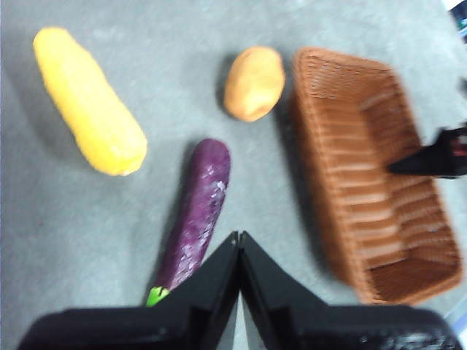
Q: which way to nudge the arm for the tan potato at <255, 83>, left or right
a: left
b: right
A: b
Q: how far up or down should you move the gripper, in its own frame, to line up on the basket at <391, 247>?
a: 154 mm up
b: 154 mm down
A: b
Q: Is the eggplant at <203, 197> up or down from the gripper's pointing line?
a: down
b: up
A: a
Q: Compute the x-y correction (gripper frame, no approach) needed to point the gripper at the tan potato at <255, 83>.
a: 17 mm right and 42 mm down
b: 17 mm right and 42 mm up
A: b
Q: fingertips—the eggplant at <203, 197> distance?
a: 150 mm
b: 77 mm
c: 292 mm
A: a
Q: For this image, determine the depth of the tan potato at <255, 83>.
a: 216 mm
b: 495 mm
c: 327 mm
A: c
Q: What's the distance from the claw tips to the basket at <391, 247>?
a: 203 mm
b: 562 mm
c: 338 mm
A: c
